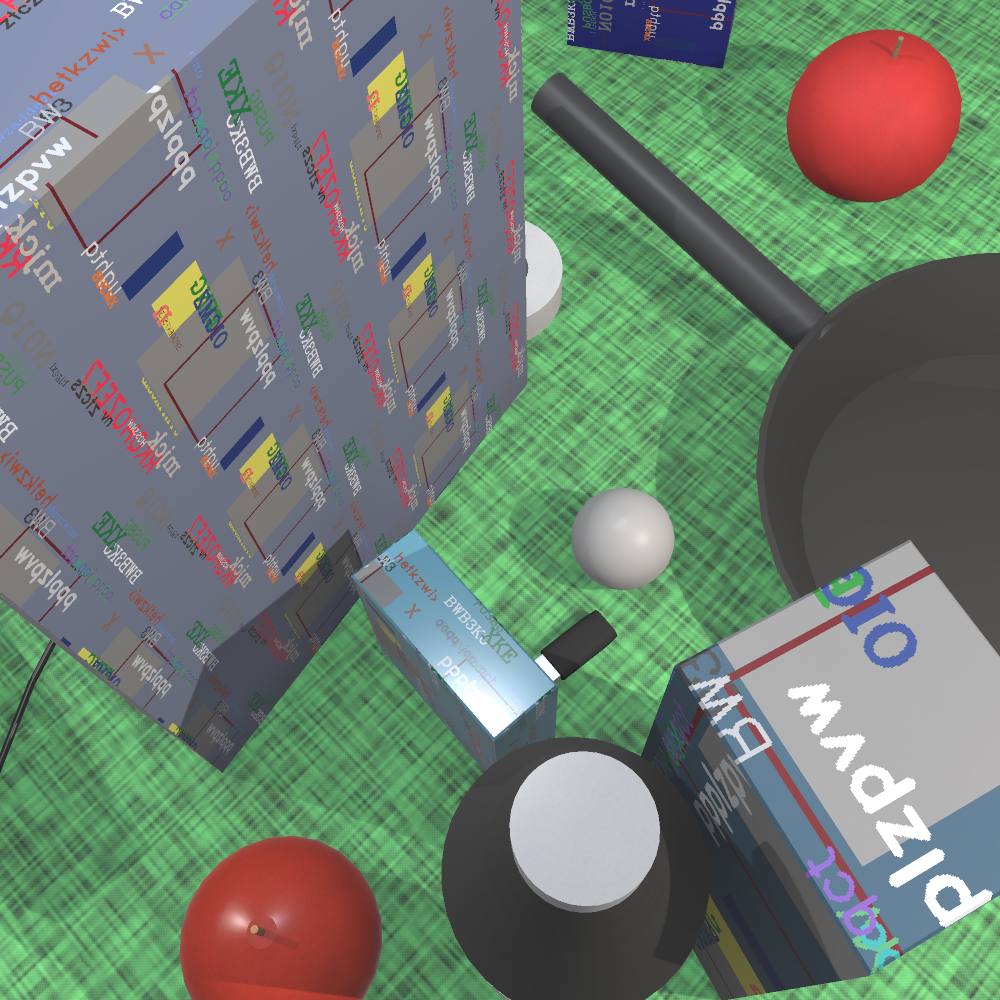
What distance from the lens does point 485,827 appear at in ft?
0.845

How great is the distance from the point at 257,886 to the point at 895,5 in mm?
573

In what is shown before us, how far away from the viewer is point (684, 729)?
26.6 centimetres

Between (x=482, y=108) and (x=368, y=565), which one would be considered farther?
(x=368, y=565)

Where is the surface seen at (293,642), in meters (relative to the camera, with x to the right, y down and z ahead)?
(-0.082, 0.056, 0.429)

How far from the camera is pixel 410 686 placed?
450mm

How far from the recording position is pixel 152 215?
234mm

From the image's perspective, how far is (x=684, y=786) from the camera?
0.966ft

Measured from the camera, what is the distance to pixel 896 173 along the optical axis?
509 millimetres

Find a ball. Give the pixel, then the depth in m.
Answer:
(622, 538), 0.432 m

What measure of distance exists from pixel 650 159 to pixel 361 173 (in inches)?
9.01

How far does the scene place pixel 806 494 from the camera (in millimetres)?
478

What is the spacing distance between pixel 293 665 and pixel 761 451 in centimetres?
21.0

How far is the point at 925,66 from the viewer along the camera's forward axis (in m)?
0.496

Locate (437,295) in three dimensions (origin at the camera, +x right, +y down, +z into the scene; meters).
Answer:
(-0.022, -0.071, 0.378)

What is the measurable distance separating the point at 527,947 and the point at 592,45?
1.670ft

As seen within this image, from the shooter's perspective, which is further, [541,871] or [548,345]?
[548,345]

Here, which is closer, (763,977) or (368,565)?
(763,977)

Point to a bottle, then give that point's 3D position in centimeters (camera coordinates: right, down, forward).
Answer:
(575, 866), at (1.5, 7.2, 21.3)
